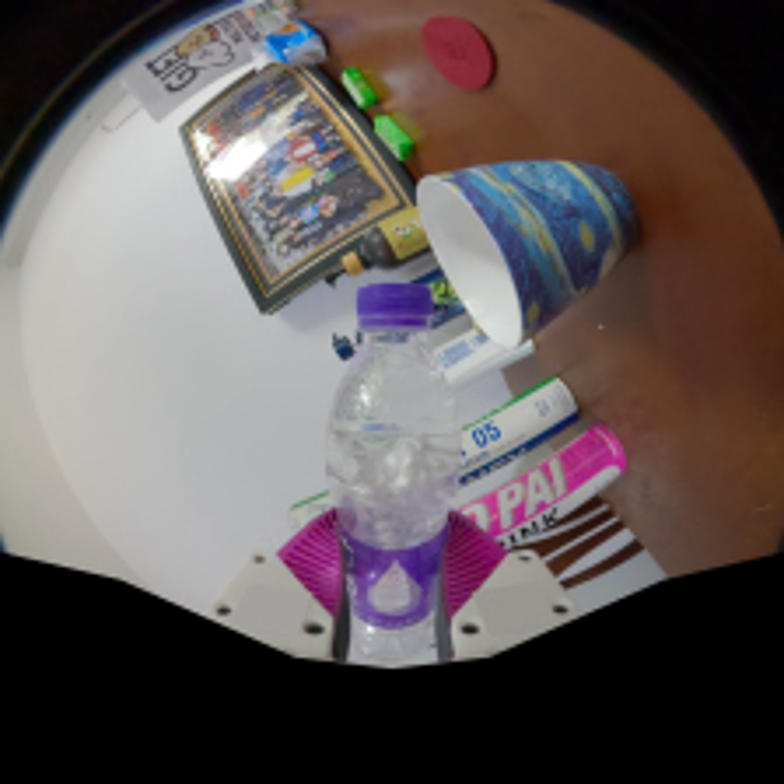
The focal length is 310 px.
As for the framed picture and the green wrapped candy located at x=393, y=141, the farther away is the framed picture.
